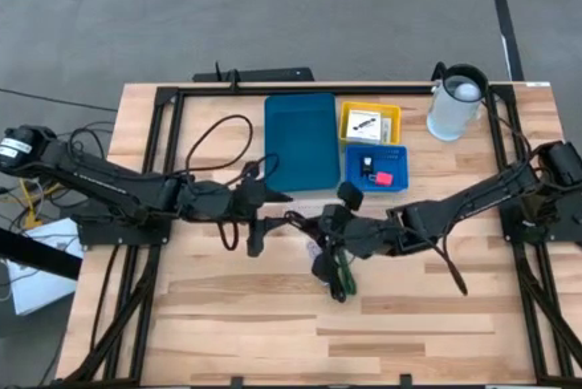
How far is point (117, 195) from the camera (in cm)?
87.1
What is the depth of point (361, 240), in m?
0.67
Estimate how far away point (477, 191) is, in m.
0.68
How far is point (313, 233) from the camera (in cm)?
80.8
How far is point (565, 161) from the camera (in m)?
0.67
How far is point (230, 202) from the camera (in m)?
0.79
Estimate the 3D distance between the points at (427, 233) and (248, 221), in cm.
34.0
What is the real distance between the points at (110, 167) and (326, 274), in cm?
41.8
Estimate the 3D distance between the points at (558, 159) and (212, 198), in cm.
56.6
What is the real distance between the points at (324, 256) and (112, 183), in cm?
38.7
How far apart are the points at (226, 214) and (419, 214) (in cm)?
35.1
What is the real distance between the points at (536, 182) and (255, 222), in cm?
49.6
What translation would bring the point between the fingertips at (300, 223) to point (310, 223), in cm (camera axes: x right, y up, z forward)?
2.2, 0.1, -0.6
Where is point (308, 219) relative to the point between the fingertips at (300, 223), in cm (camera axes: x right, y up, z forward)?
1.7, 1.0, -1.3
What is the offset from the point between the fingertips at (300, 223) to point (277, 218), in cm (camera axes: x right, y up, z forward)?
-4.3, 1.3, -1.7
